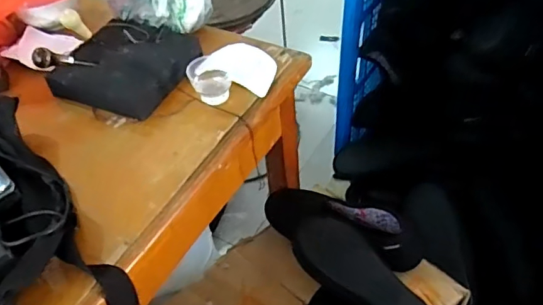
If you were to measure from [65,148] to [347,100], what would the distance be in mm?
661

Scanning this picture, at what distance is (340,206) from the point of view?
830mm

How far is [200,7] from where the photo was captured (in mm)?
728

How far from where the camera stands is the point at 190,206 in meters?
0.569

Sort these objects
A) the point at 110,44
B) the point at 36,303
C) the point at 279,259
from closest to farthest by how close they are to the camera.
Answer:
the point at 36,303
the point at 110,44
the point at 279,259

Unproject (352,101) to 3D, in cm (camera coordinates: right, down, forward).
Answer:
(18.1, -11.2, 113.0)

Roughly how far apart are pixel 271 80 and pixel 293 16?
126.0cm

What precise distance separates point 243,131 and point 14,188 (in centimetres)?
26.0

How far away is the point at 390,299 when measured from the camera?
659 mm

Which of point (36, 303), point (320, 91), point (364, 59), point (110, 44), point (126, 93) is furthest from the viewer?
point (320, 91)

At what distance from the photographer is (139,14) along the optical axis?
0.733 meters

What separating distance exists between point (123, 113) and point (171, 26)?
16.6 centimetres

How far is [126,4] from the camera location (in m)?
0.741

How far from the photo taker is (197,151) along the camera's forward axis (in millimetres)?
586

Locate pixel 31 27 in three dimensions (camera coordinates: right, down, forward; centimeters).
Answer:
(-35.3, -18.3, 75.7)

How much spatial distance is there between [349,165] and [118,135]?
1.896 feet

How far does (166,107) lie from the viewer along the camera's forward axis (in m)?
0.644

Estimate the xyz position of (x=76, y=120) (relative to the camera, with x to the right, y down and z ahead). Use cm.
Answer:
(-24.4, -3.9, 63.7)

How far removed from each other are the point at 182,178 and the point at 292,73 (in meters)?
0.230

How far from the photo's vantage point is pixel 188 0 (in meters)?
0.720

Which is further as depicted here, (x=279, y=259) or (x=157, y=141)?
(x=279, y=259)

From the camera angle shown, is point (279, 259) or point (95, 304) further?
point (279, 259)

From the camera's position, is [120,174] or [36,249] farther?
[120,174]
